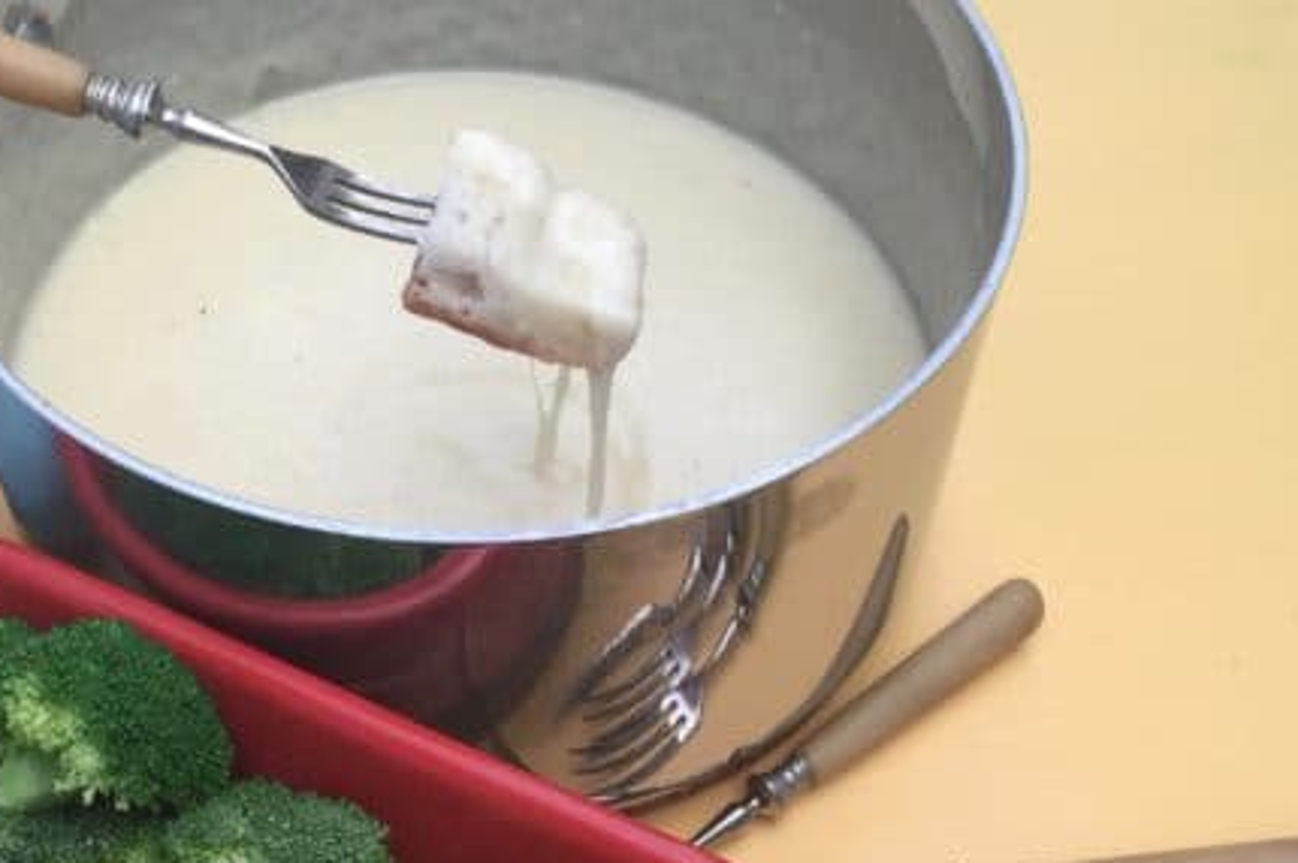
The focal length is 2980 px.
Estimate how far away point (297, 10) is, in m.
0.622
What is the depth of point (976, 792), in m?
0.558
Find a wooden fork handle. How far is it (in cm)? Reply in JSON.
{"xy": [928, 677], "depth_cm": 56.1}
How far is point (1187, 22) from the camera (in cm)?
66.8
